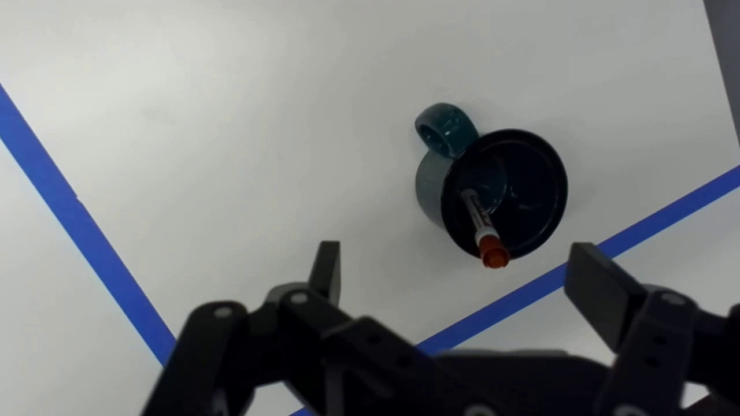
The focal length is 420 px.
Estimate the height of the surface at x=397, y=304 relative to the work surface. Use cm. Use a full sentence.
Measured up from the work surface, the surface at x=397, y=304 is at 0.0 cm.

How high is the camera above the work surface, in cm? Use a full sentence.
The camera is 38.1 cm above the work surface.

